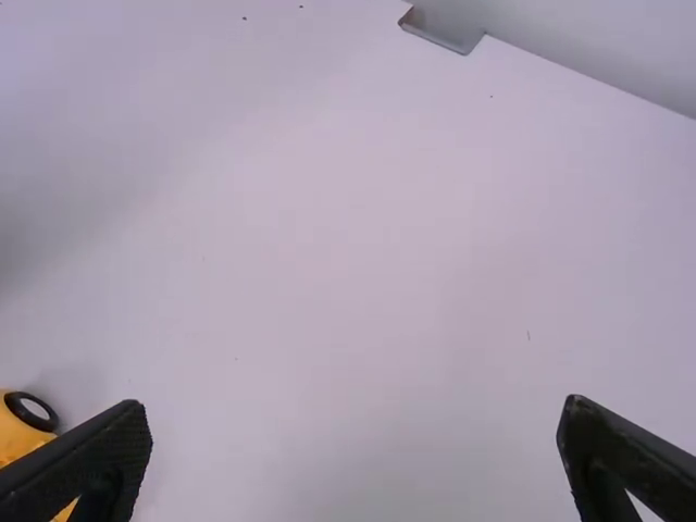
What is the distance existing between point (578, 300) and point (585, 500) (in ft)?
0.596

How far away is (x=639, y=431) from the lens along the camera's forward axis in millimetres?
73

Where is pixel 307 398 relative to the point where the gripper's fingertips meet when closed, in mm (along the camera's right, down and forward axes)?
(-23, 35, 129)

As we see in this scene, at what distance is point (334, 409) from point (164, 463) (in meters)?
0.089

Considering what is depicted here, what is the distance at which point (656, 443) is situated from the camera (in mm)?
69

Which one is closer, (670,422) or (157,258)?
(670,422)

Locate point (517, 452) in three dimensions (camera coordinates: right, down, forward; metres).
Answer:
(0.083, 0.093, 0.211)

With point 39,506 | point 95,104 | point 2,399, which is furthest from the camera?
point 95,104

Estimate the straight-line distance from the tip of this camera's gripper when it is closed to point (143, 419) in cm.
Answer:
4.6

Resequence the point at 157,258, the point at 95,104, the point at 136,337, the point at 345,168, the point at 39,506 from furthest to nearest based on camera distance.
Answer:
1. the point at 95,104
2. the point at 345,168
3. the point at 157,258
4. the point at 136,337
5. the point at 39,506

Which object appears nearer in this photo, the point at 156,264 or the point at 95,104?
the point at 156,264

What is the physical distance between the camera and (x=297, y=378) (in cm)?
22.9

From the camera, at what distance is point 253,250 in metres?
0.261

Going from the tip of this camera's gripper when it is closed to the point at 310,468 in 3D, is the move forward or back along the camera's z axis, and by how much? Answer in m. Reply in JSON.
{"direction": "forward", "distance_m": 0.116}

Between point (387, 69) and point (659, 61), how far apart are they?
0.637 ft

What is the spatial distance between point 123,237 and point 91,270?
0.027 metres

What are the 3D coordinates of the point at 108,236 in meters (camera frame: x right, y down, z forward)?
(-0.152, -0.019, 0.268)

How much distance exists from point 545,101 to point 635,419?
0.217 metres

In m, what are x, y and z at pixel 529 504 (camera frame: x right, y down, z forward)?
(0.086, 0.114, 0.201)

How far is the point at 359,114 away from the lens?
305mm

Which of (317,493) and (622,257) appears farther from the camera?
(622,257)

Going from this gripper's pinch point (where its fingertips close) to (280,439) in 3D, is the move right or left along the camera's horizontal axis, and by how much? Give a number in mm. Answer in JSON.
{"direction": "left", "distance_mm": 36}

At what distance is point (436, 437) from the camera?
0.215 meters

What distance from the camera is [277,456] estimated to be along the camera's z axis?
21.3cm

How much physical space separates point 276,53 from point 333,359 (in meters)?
0.244

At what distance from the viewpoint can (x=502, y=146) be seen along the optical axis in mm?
290

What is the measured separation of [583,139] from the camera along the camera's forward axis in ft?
0.956
